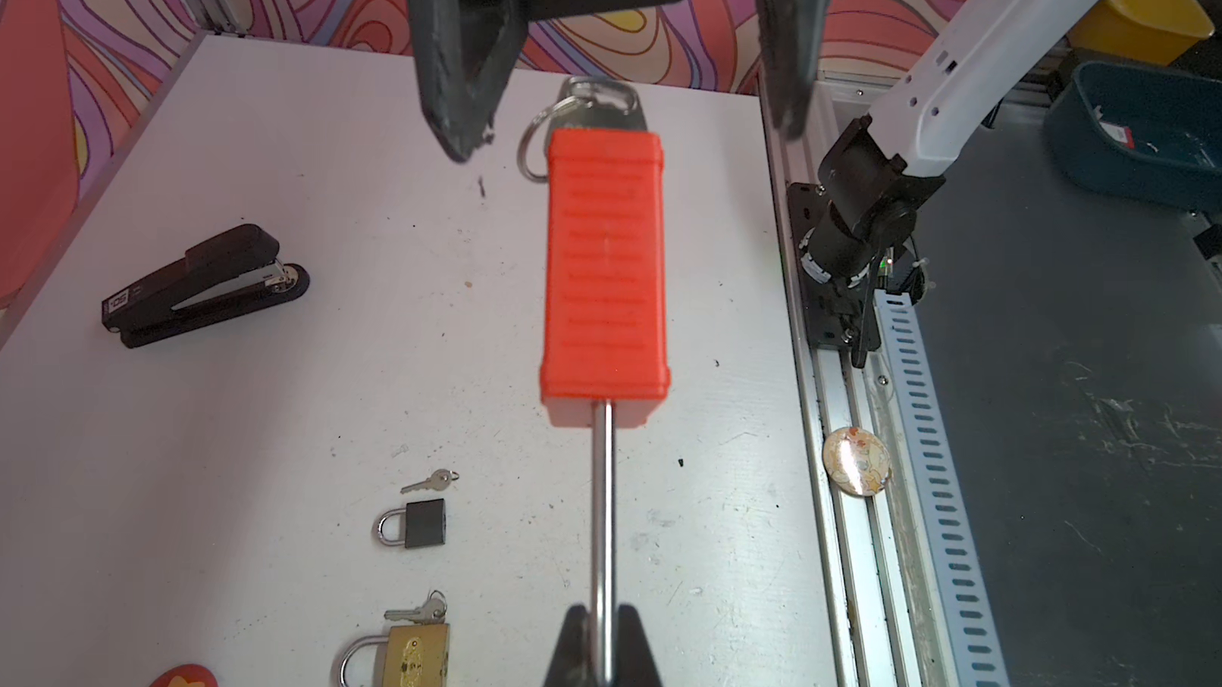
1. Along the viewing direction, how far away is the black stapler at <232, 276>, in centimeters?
43.8 cm.
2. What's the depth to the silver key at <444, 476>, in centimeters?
41.7 cm.
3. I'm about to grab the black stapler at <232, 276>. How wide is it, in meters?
0.067 m.
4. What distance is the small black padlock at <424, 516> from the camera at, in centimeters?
39.3 cm.
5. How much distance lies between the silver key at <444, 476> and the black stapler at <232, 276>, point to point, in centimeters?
24.6 cm.
